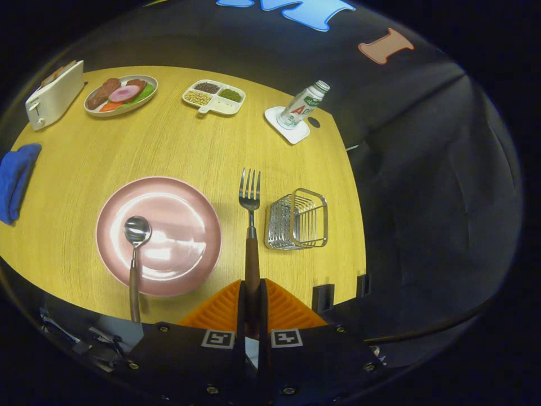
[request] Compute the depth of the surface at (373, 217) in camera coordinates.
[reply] 77.4 cm
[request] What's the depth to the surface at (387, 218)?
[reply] 70.6 cm
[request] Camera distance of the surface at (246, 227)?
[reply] 34.3 cm
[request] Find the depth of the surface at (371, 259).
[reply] 76.5 cm
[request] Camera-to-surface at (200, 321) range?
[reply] 7.1 cm
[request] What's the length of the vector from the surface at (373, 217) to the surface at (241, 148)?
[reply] 71.6 cm
